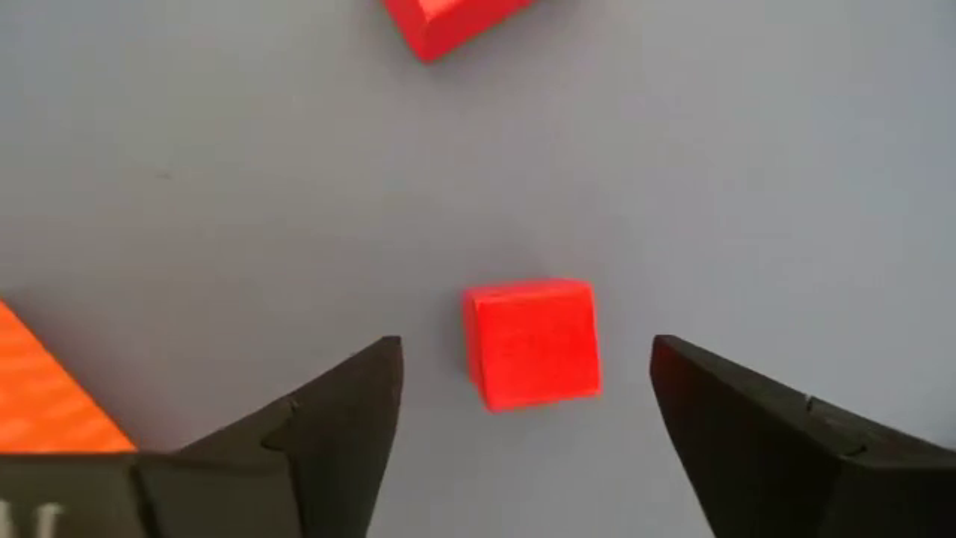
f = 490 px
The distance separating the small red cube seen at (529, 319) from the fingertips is 0.01 meters.
